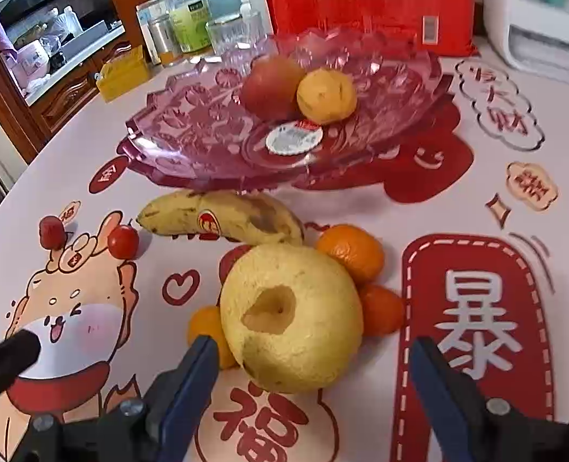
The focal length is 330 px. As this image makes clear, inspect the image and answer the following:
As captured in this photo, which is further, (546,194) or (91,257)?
(91,257)

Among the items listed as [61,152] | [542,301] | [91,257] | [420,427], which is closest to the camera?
[420,427]

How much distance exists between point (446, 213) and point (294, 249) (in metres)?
0.13

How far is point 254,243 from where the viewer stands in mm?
209

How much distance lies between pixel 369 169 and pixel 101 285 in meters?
0.24

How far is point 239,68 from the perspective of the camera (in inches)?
13.49

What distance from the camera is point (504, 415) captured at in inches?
2.14

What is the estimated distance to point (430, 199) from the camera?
0.23 m

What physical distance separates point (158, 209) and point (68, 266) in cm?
12.6

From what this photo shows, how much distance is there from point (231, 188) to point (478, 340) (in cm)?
16.2

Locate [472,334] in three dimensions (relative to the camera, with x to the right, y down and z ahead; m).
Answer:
(0.106, 0.058, 0.158)

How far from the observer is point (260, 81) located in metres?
0.28

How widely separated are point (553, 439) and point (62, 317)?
12.50 inches

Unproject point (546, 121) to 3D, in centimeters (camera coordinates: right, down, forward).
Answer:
(28.4, -12.9, 26.4)

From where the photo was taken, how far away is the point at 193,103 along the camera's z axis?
0.32 metres

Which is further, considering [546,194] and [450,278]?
[546,194]

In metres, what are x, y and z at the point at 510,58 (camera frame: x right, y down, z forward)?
(0.306, -0.250, 0.333)

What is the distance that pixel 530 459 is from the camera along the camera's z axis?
0.04 meters

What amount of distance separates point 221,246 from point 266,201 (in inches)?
2.05

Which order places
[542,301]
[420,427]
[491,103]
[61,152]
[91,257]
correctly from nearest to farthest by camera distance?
1. [420,427]
2. [542,301]
3. [91,257]
4. [491,103]
5. [61,152]

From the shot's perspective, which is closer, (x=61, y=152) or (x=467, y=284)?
(x=467, y=284)

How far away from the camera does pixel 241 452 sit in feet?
0.48

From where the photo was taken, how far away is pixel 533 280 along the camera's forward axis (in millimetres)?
167
